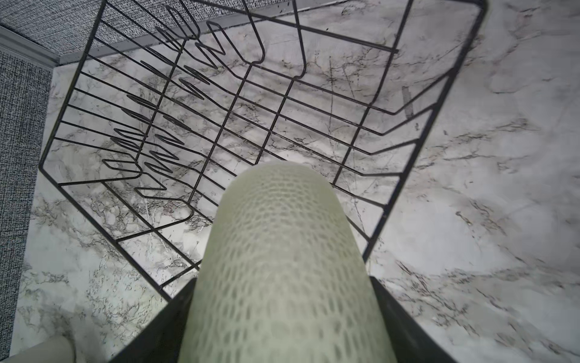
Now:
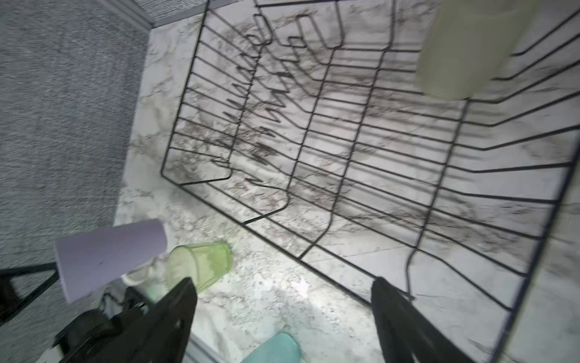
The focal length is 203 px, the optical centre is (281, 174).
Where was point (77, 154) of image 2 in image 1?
out of view
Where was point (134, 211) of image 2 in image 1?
[43, 302]
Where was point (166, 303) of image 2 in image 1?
on the gripper
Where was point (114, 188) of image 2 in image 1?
[13, 269]
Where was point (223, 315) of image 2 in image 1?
out of view
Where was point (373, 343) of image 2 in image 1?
out of view
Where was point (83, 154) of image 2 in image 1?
out of view
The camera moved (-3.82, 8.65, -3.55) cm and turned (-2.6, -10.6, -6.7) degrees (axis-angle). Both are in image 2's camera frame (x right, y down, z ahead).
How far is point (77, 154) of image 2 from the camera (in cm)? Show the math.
Match in image 1: out of view, so can't triangulate
Estimated depth ≈ 59.9 cm
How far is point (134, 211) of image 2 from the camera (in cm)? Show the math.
Match in image 1: (43, 302)
Lens distortion: small, but non-square pixels can throw off triangulation
Estimated depth ≈ 59.1 cm
